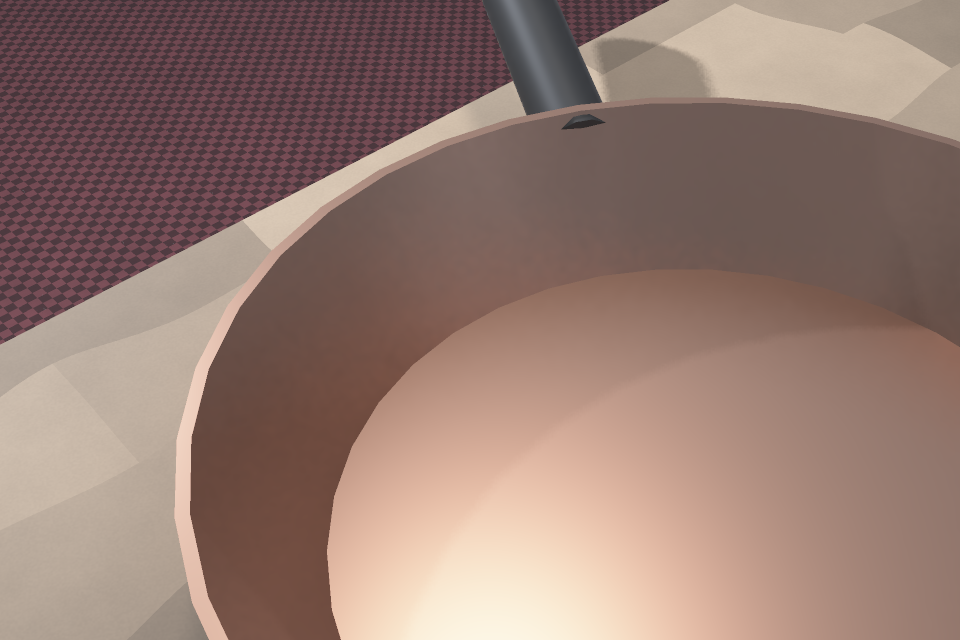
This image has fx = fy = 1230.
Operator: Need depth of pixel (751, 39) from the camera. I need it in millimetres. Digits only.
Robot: 461
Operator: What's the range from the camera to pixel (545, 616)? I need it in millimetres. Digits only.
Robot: 270
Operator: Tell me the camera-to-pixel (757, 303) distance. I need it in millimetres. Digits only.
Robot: 345
